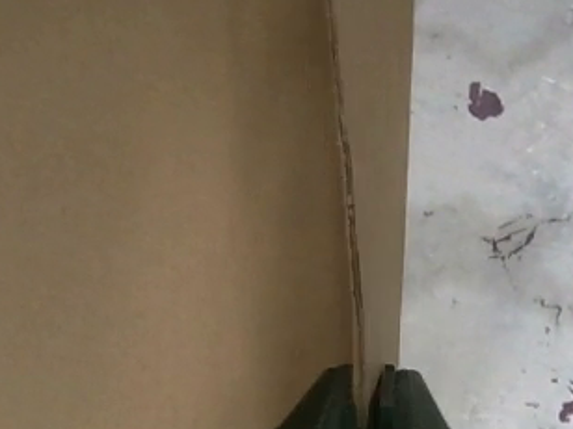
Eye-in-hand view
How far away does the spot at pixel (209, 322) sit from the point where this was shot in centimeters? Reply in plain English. From the viewpoint of this photo, the spot at pixel (209, 322) is 17.2cm away.
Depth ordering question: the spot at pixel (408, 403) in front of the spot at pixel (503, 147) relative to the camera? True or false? true
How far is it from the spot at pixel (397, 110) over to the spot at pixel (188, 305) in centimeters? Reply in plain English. Between the spot at pixel (397, 110) and the spot at pixel (188, 305), the distance is 6.5cm.
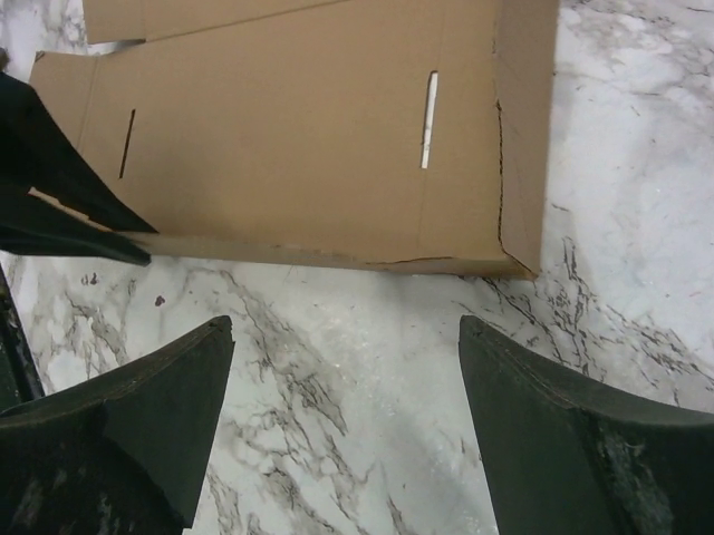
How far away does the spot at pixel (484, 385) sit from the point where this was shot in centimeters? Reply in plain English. From the viewpoint of this photo, the spot at pixel (484, 385) is 11.8cm away.
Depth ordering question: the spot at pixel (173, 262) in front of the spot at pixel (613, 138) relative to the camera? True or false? false
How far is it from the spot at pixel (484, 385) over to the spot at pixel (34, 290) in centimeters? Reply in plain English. Between the spot at pixel (484, 385) and the spot at pixel (34, 290), the distance is 41.8cm.
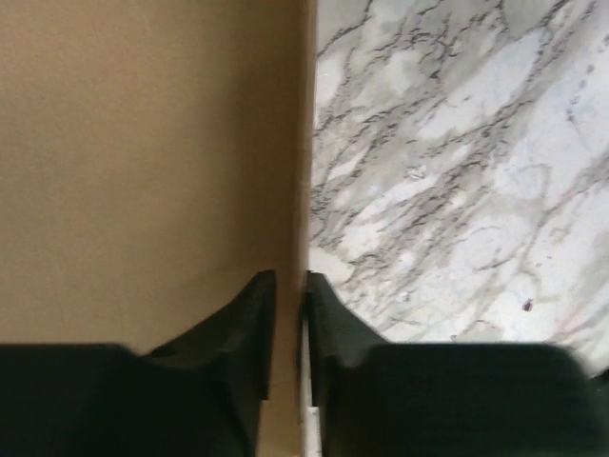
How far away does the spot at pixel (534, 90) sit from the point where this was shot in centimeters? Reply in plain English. From the viewpoint of this photo, the spot at pixel (534, 90) is 18.5cm away.
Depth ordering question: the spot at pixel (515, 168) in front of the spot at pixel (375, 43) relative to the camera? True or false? false
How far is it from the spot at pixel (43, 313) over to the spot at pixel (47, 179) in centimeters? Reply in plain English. Between the spot at pixel (43, 313) and the spot at pixel (47, 179), the distance is 5.1cm.
